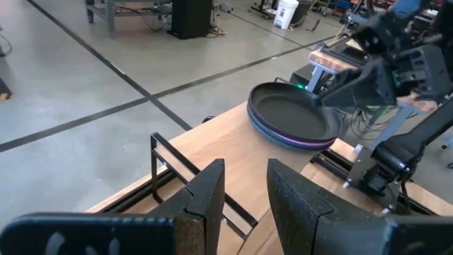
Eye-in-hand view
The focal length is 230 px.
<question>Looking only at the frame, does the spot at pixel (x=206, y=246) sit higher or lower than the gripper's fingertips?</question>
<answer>lower</answer>
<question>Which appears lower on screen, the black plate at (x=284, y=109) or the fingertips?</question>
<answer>the fingertips</answer>
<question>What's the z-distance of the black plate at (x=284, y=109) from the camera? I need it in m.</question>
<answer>0.52 metres</answer>
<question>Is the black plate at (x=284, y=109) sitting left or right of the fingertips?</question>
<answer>right</answer>
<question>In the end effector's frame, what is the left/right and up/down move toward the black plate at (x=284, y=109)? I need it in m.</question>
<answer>0.12 metres to the right / 0.08 metres down</answer>
